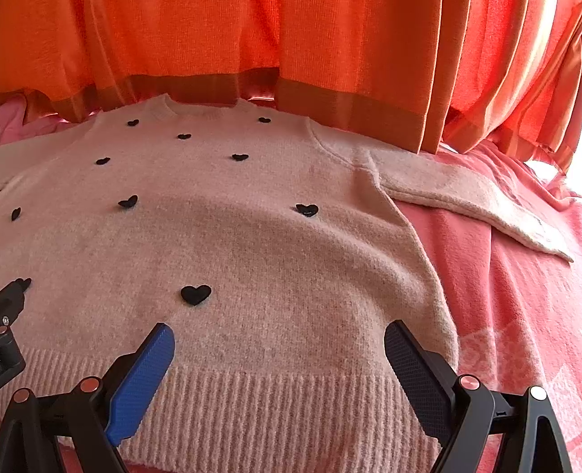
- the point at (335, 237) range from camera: 0.214 meters
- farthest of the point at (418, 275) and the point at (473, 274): the point at (473, 274)
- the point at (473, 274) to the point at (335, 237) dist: 0.156 meters
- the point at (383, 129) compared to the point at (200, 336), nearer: the point at (200, 336)
